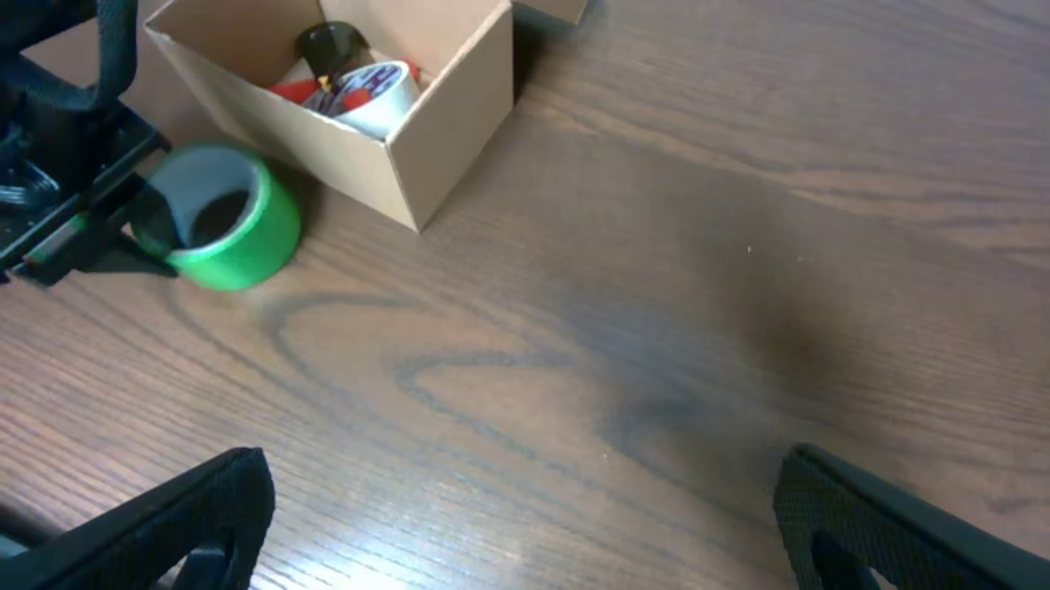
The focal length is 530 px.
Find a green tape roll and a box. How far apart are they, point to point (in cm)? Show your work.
Green tape roll: pixel (223, 238), depth ≈ 31.7 cm
Box: pixel (223, 40), depth ≈ 37.2 cm
Difference across the image ≈ 14.9 cm
Depth difference = 37.2 - 31.7 = 5.5 cm
Distance = sqrt(difference across the image^2 + depth difference^2) = sqrt(14.9^2 + 5.5^2) = 15.9 cm
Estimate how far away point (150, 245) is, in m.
0.29
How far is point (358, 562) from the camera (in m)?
0.30
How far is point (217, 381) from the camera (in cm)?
33.8
